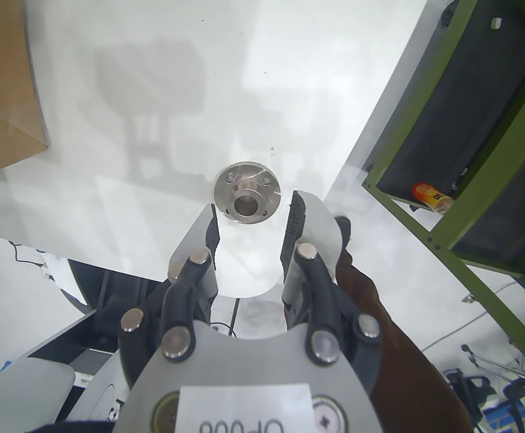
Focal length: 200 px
the metal flange depth estimate = 15.1 cm
the metal flange aperture needed = 5.6 cm
